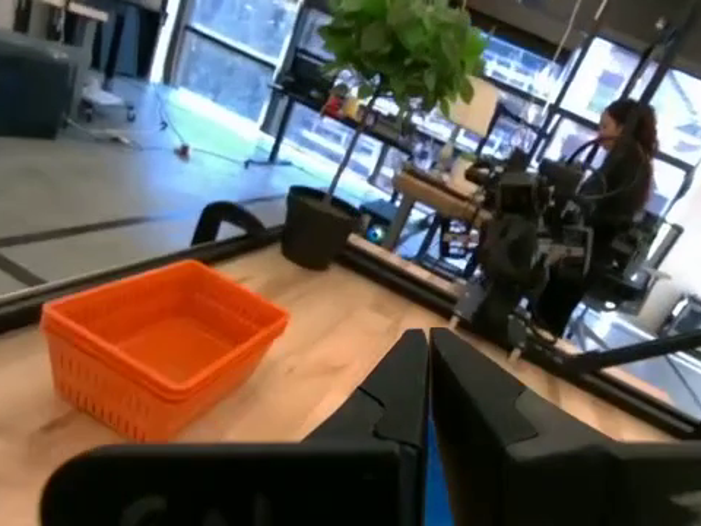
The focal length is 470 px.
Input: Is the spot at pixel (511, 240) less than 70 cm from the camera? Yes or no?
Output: Yes.
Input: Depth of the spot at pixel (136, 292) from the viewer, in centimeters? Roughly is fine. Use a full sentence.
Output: The spot at pixel (136, 292) sits 40 cm from the camera.
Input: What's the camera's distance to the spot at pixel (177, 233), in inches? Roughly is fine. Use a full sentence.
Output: From where the picture was taken, the spot at pixel (177, 233) is about 110 in away.
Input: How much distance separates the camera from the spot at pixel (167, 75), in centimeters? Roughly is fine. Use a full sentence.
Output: From the lens, the spot at pixel (167, 75) is about 534 cm away.
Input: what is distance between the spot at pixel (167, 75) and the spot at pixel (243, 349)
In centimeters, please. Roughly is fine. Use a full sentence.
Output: A straight line from the spot at pixel (167, 75) to the spot at pixel (243, 349) would be 575 cm long.
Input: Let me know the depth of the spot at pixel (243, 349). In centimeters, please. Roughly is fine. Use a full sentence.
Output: Relative to the camera, the spot at pixel (243, 349) sits at a depth of 36 cm.
